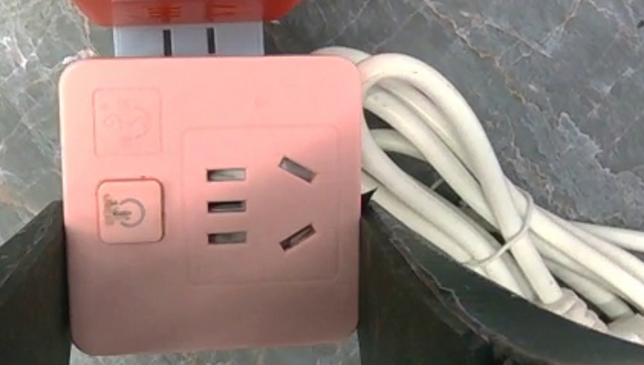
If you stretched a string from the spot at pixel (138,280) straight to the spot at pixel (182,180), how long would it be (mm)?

21

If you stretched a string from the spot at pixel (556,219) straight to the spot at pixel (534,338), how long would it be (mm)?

159

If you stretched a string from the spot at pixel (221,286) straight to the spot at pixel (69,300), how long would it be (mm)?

29

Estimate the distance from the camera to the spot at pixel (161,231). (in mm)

124

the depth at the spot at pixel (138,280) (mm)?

125

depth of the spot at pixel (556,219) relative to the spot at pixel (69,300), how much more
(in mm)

106

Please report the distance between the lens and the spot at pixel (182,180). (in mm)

124

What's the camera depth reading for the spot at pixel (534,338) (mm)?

79

